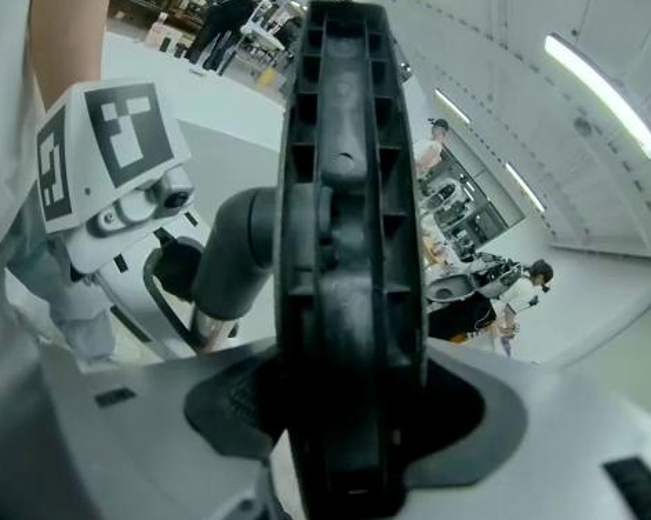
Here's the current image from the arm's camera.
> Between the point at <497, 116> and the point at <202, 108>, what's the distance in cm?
The distance separating the point at <497, 116> and the point at <202, 108> is roughly 453 centimetres.
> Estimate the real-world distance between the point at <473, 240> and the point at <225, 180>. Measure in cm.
The direct distance between the point at <473, 240> and the point at <225, 180> works out to 545 centimetres.
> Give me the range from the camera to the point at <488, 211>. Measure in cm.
The range from the camera to the point at <488, 211> is 415 centimetres.
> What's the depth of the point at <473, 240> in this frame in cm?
From the lens, the point at <473, 240> is about 444 centimetres away.
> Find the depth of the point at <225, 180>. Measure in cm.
From where the picture was taken, the point at <225, 180> is about 107 centimetres away.
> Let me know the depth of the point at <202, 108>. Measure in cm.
The point at <202, 108> is at a depth of 78 centimetres.
